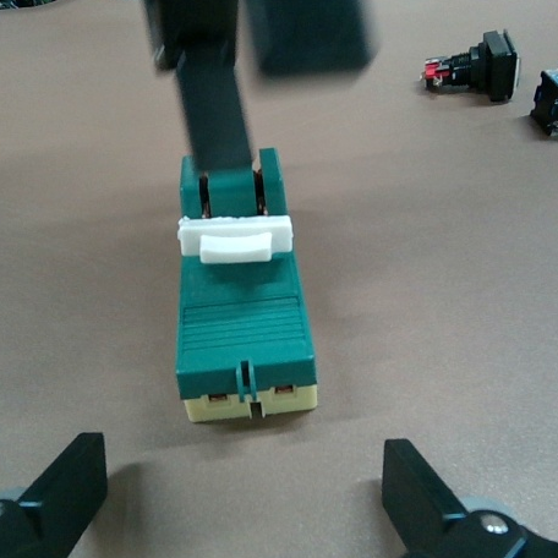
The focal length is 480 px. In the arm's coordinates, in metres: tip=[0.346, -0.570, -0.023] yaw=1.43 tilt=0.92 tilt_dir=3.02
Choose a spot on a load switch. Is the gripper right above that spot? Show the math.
Load switch: pixel (242, 332)
Where the gripper would land: (246, 461)
Offset right in the image: about 0.002 m
Offset up in the image: about 0.022 m
Image right, in the arm's axes = (cos(yaw), sin(yaw)) = (cos(1.43), sin(1.43)) = (0.140, 0.990)
Image up, in the arm's axes = (-sin(yaw), cos(yaw)) = (-0.990, 0.140)
Move = offset right * image right + offset up * image up = 0.002 * (0.140, 0.990) + 0.022 * (-0.990, 0.140) = (-0.021, 0.005) m
Goal = tip + move = (0.346, -0.570) + (-0.021, 0.005) = (0.325, -0.565) m
Length of the move = sqrt((-0.021)^2 + 0.005^2) = 0.022 m
Lined up (within 0.02 m)? 0.022 >= 0.02, so no
